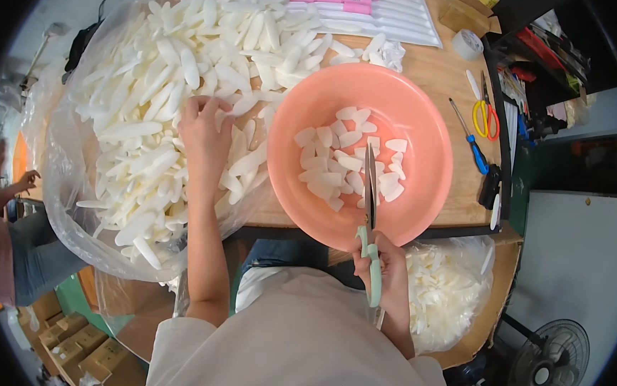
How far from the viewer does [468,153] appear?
0.41 meters

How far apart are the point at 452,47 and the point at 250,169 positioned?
1.968ft

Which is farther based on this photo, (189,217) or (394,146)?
(394,146)

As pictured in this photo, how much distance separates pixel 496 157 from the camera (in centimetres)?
41.0

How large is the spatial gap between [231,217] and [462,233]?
1.677 feet

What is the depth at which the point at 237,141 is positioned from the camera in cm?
37.8

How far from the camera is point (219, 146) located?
270 millimetres

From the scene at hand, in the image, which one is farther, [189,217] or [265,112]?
[265,112]

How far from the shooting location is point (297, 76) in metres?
0.36

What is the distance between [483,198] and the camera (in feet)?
1.30

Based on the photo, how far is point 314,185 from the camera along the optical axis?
1.275ft

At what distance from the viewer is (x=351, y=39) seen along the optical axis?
0.44 metres

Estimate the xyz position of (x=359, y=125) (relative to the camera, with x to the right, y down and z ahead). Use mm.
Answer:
(97, -128, 397)

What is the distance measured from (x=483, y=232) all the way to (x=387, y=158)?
325mm

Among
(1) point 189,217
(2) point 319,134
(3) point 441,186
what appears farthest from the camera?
(2) point 319,134

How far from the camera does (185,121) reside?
10.13 inches

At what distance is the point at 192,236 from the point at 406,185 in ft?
1.27

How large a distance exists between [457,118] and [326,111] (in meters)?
0.31

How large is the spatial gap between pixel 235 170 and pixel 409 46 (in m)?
0.48

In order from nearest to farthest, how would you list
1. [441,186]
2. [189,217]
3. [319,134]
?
[189,217] → [441,186] → [319,134]

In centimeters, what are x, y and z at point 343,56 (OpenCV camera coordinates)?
(7.4, -29.1, 39.9)

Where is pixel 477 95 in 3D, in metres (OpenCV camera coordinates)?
(0.436, -0.259, 0.403)
